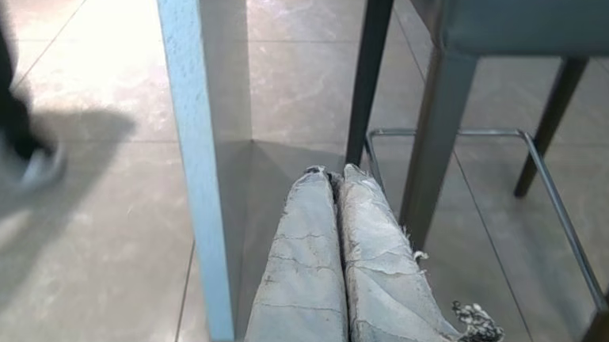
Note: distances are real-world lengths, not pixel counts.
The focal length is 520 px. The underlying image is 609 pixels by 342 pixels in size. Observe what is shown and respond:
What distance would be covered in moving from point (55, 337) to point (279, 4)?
155.4cm

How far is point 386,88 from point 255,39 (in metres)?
0.516

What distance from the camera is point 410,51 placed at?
174.0cm

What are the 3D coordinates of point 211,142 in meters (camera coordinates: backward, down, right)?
(-0.593, -0.031, -0.107)

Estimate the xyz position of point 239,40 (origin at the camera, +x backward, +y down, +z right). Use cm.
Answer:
(-91.8, -22.6, -11.4)

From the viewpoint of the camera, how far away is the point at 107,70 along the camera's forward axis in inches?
62.37

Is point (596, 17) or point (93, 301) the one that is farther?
point (93, 301)

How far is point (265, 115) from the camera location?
1405 mm

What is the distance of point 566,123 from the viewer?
142.0 cm

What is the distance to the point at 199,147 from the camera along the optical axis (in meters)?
0.599

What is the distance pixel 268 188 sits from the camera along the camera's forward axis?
1.158 metres

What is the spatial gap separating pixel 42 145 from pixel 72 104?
326 mm

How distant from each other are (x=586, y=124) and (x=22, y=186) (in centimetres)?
142.8

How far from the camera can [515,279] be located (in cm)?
97.2

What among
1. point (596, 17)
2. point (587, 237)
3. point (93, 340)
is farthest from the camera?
point (587, 237)

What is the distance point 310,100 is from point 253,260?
0.631 m

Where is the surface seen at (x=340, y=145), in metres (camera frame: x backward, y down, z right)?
(-1.303, -0.062, 0.091)

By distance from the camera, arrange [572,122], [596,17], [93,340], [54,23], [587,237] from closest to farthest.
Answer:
[596,17] → [93,340] → [587,237] → [572,122] → [54,23]

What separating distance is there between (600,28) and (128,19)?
67.53 inches

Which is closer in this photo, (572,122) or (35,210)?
(35,210)

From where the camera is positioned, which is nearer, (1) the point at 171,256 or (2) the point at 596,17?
(2) the point at 596,17

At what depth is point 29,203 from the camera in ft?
3.566

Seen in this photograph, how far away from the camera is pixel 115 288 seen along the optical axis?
0.915 meters
